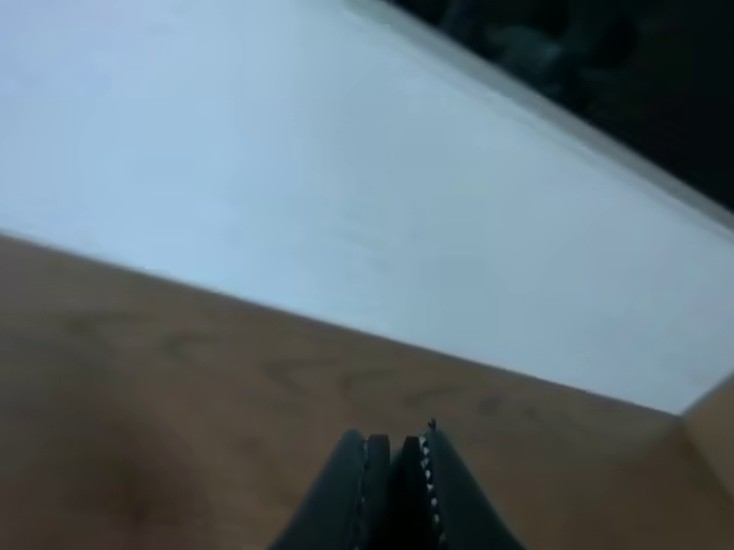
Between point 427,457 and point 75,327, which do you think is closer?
point 427,457

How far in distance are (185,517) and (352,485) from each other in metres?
0.41

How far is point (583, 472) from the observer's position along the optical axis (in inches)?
27.67

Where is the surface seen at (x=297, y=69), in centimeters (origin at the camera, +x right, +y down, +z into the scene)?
(-6.6, -19.8, 48.2)

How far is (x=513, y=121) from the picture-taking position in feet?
1.79

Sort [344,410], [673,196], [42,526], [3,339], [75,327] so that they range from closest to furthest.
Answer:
1. [42,526]
2. [3,339]
3. [75,327]
4. [344,410]
5. [673,196]

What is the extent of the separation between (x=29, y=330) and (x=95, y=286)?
0.284 feet

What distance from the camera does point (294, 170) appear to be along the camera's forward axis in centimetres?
54.7

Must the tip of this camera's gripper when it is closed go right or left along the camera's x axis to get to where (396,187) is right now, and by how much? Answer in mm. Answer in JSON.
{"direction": "right", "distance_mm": 31}

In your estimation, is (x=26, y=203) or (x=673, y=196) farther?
(x=673, y=196)

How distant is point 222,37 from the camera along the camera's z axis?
0.46 meters

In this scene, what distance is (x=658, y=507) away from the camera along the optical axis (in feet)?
2.38

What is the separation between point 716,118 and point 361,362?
2.097ft

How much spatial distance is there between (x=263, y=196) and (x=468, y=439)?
1.316 feet

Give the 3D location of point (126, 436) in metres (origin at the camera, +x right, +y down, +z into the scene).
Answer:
(-0.210, 0.141, 0.443)

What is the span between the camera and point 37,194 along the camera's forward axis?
525 mm

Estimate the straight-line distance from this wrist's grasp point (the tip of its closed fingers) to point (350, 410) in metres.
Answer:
0.51

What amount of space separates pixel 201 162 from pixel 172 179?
0.04 meters

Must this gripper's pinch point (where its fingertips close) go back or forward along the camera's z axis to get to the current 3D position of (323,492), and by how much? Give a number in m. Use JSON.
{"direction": "back", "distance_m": 0.029}

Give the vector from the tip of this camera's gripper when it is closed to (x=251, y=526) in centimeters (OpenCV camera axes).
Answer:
(-10.4, 18.4, 33.9)

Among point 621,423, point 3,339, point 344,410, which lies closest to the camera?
point 3,339

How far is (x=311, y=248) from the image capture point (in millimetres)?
613

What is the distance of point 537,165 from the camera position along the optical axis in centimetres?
58.5

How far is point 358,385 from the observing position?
62.4 centimetres

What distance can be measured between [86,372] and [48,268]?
141 millimetres

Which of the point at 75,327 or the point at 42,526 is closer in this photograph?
the point at 42,526

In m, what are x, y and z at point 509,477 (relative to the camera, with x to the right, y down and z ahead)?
(0.184, 0.260, 0.626)
